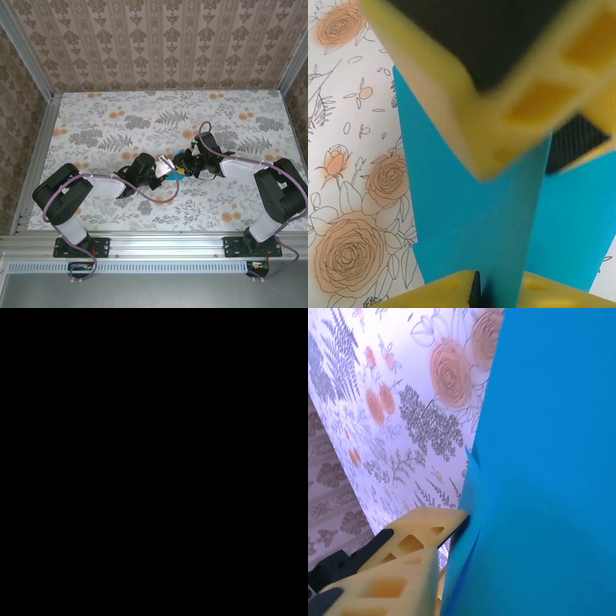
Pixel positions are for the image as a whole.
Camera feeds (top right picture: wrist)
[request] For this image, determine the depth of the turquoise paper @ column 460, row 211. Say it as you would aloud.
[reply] One hundred twenty-seven millimetres
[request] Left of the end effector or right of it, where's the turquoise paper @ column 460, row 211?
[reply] Left
